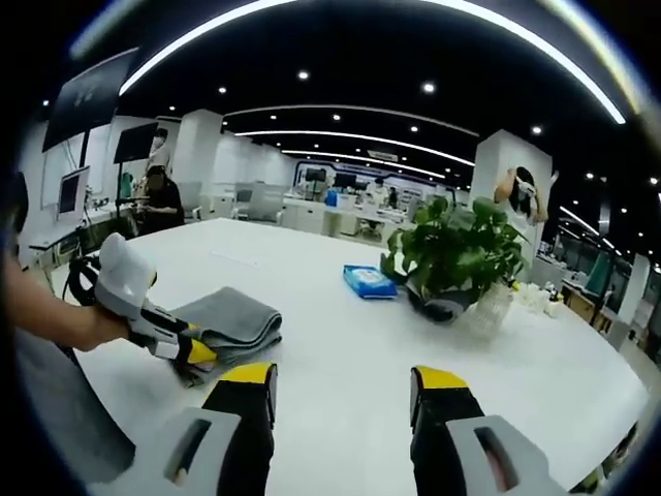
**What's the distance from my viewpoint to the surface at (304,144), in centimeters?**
About 527.7 centimeters.

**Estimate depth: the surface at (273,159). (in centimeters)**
About 558.4 centimeters.

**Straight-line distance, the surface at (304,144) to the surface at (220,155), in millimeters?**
About 2274 millimeters.

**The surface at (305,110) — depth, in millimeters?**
About 3720 millimeters.

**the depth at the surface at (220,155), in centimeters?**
About 431.3 centimeters.

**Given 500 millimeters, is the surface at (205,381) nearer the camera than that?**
Yes.

